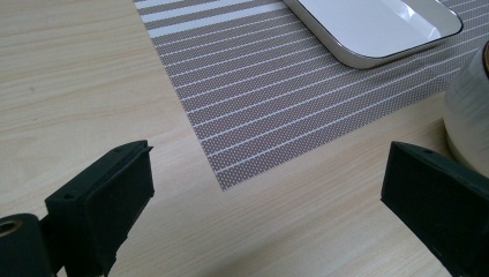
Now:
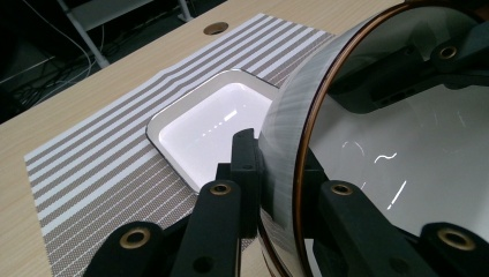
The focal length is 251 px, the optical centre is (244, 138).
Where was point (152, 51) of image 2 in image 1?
out of view
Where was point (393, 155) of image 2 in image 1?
out of view
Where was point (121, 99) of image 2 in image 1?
out of view
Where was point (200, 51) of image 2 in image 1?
out of view
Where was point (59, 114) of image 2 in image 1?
out of view
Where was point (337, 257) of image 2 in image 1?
on the gripper
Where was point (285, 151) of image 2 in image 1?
out of view
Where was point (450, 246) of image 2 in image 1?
on the gripper
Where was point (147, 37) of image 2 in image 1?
out of view
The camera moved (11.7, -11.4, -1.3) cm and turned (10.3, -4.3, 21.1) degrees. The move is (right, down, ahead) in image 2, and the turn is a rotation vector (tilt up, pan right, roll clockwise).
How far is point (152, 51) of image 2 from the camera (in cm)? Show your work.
In image 1: out of view, so can't triangulate
Estimated depth ≈ 46.8 cm
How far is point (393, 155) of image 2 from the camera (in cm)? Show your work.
In image 1: out of view, so can't triangulate
Estimated depth ≈ 14.7 cm
